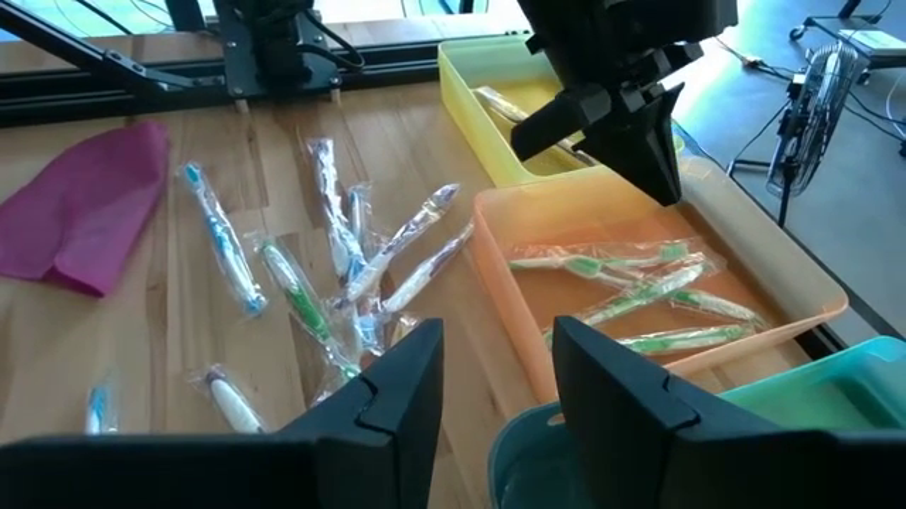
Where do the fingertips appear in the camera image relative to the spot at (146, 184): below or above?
Below
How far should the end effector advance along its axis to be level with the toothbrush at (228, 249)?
26.4 cm
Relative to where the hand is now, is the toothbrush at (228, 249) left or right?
Left
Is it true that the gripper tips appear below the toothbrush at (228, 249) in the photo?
Yes
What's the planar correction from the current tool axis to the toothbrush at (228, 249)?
Left 20.8 cm, then down 7.6 cm
